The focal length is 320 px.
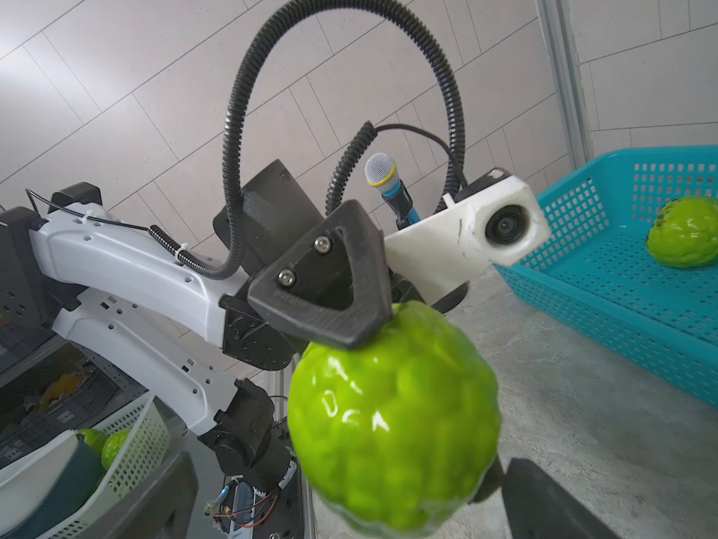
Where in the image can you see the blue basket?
(650, 340)

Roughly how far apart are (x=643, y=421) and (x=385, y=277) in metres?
0.341

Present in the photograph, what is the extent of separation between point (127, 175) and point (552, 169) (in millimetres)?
873

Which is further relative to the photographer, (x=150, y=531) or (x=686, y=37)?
(x=686, y=37)

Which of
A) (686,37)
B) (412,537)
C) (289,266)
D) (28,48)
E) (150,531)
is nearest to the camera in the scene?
(150,531)

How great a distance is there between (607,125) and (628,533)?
0.655 meters

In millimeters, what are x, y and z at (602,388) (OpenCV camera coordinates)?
(260, 119, 350)

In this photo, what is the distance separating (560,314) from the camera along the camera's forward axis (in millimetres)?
418

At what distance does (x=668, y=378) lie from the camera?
31.4 centimetres

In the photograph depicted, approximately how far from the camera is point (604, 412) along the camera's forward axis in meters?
0.330

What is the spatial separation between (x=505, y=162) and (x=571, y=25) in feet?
0.758

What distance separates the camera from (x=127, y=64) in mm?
560

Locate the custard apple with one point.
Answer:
(394, 415)

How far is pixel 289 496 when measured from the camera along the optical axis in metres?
0.417

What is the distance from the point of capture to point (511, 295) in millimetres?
534

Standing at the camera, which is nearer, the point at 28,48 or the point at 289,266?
the point at 289,266

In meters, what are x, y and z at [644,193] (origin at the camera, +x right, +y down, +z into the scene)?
(0.402, -0.099, 0.479)

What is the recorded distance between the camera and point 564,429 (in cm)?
33.5

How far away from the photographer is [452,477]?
0.092 m
